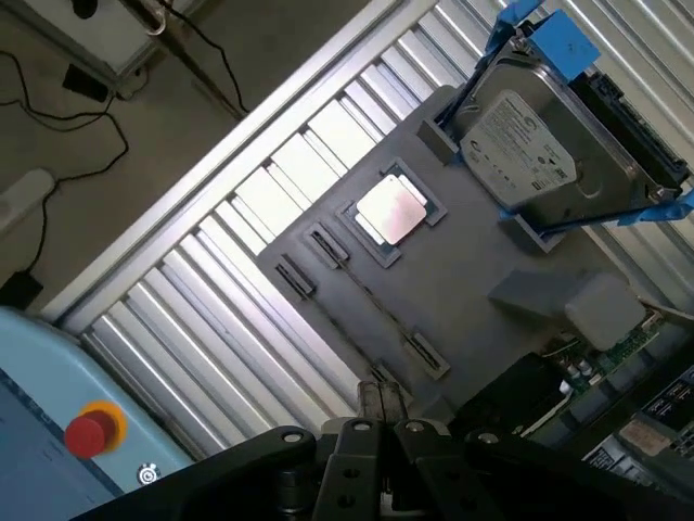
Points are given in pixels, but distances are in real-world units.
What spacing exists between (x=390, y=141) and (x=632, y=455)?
0.293m

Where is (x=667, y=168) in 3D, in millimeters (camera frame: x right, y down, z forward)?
(139, -42, 182)

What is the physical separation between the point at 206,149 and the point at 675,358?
115.5 centimetres

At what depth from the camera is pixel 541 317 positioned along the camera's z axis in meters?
0.238

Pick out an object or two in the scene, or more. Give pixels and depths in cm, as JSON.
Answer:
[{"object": "ram", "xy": [374, 304], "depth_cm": 33.2}, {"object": "flat grey plastic holder plate", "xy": [465, 271], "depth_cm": 33.1}, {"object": "square silver processor chip", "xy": [390, 210], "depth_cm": 31.9}, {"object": "ribbed aluminium counter", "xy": [259, 207], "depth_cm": 34.3}, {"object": "blue bracket", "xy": [565, 46], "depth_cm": 17.6}]

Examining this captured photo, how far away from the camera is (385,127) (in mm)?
339

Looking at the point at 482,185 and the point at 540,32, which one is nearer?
the point at 540,32

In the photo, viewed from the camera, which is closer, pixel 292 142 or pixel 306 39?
pixel 292 142

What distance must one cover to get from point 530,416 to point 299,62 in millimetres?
1119

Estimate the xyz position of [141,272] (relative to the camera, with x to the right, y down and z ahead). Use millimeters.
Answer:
(-167, 6, 346)

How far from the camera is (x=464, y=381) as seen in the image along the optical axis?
33.1cm

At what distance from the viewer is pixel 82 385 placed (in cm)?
30.5

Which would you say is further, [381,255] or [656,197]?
[381,255]

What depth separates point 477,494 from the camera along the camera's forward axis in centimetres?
7.7

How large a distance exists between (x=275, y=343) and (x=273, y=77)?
39.31 inches

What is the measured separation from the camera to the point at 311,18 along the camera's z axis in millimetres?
1143

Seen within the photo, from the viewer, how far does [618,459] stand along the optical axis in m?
0.319

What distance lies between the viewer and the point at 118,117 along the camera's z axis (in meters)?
1.208
